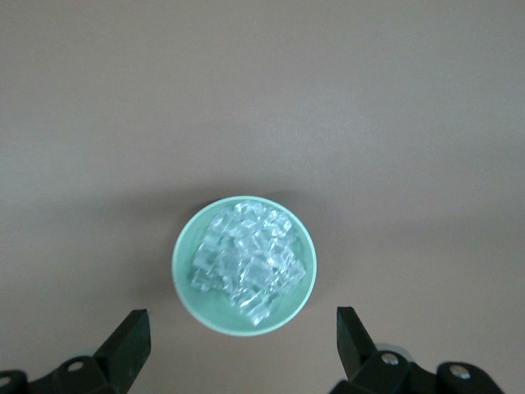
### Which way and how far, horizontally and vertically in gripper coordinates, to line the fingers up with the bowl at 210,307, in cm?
You'd move 4.2 centimeters left and 6.7 centimeters down.

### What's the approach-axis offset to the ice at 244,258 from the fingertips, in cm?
That'd be 15.1 centimeters.

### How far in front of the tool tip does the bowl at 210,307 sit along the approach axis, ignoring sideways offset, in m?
0.148 meters ahead.

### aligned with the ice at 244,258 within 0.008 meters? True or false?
false

